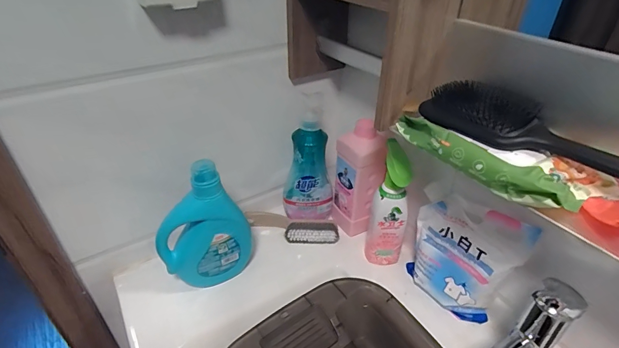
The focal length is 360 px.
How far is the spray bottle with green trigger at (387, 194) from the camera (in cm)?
65.1
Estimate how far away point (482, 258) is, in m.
0.539
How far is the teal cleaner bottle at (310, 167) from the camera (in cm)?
71.7
